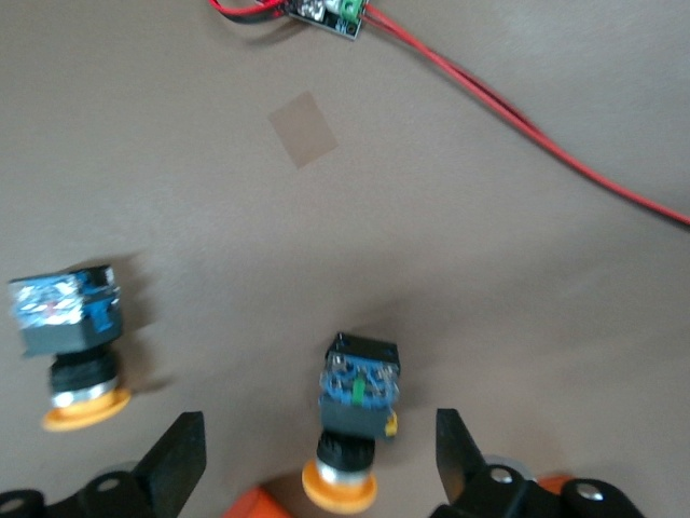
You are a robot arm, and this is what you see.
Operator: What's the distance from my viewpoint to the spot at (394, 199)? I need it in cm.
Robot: approximately 20.4 centimeters
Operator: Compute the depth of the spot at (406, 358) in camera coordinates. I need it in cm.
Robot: approximately 21.9 centimeters
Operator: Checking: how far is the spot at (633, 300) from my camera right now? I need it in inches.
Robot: approximately 8.0 inches
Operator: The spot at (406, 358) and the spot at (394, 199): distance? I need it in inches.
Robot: approximately 3.3 inches
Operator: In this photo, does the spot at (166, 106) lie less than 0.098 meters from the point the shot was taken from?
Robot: no
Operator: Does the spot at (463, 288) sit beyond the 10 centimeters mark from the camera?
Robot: yes
